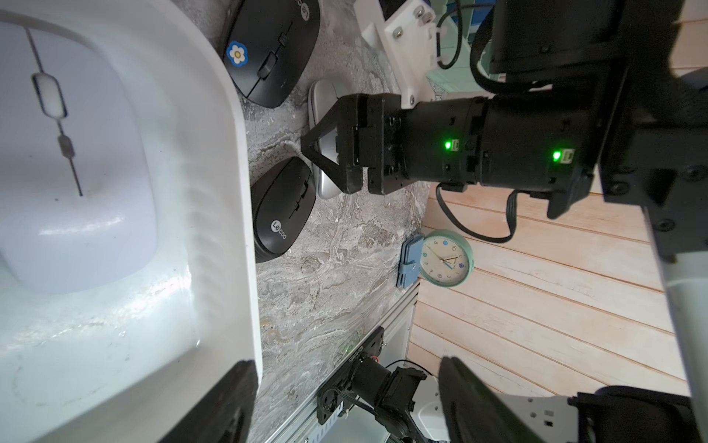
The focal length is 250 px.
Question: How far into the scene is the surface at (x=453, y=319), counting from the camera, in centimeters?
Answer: Estimated at 68.8 cm.

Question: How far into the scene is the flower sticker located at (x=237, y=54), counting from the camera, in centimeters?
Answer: Estimated at 15.3 cm.

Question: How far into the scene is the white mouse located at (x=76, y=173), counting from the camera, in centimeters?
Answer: Estimated at 10.9 cm.

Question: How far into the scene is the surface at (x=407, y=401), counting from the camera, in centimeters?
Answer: Estimated at 38.3 cm.

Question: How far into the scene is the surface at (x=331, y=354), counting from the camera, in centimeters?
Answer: Estimated at 39.6 cm.

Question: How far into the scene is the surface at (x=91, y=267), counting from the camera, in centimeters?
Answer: Estimated at 12.7 cm.

